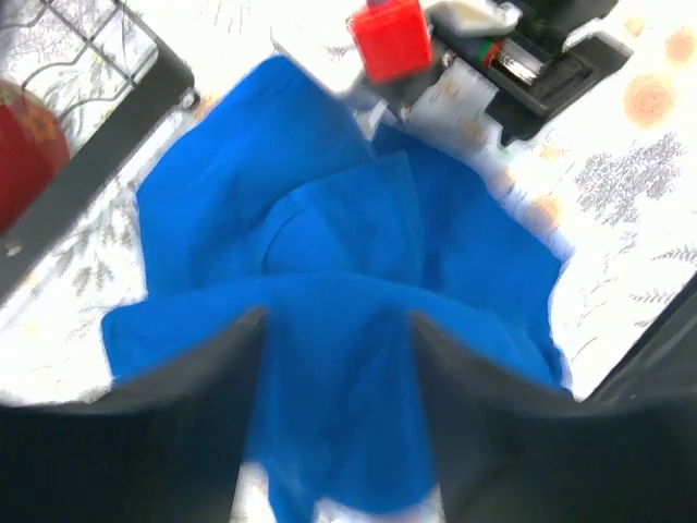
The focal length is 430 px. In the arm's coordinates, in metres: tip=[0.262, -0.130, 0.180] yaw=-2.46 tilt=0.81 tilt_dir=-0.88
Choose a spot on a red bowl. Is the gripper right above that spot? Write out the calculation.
Red bowl: pixel (35, 151)
Where the gripper would land: (336, 317)
Error right in the picture ≈ -0.187 m
Error up in the picture ≈ 0.079 m
Picture right, in the arm's axes = (cos(yaw), sin(yaw)) = (cos(-2.46), sin(-2.46)) = (-0.777, -0.630)
Picture up, in the arm's axes = (-sin(yaw), cos(yaw)) = (0.630, -0.777)
Move = error right * picture right + error up * picture up = -0.187 * (-0.777, -0.630) + 0.079 * (0.630, -0.777) = (0.195, 0.056) m
New position = tip + move = (0.262, -0.130) + (0.195, 0.056) = (0.457, -0.074) m
Length of the move = sqrt(0.195^2 + 0.056^2) = 0.203 m
Lined up (within 0.02 m)? 0.203 >= 0.02, so no
